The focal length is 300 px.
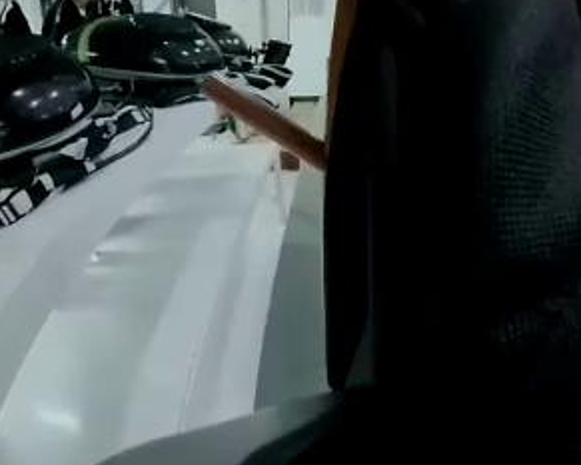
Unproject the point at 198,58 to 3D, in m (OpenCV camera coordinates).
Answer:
(-0.267, -0.448, 0.781)

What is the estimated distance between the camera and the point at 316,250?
1.498m

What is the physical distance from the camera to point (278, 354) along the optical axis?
1066 millimetres

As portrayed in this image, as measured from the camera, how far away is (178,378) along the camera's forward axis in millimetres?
643

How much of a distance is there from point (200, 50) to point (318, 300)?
95.5 cm

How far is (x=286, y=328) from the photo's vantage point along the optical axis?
3.776 ft

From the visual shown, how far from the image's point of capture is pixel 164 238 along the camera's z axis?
1.019 m

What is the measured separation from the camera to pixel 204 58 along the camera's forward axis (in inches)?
31.14

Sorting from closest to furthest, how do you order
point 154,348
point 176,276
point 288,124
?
point 288,124
point 154,348
point 176,276

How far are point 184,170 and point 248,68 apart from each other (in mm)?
540

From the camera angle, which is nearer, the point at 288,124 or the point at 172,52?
the point at 288,124

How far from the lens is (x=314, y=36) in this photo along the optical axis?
3.910 meters

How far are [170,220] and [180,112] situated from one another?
0.465 m

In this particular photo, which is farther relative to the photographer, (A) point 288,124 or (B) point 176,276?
(B) point 176,276

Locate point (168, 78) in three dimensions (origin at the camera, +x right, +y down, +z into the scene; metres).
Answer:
(-0.323, -0.372, 0.747)

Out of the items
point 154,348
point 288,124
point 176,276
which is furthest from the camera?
point 176,276

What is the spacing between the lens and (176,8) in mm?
4359

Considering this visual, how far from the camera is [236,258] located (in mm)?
954

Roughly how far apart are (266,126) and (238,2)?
15.530 feet

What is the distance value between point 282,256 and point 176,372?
884 mm

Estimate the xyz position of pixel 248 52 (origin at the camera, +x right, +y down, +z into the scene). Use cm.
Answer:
(-19.7, -67.7, 111.5)

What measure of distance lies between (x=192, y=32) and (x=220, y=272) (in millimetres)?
652
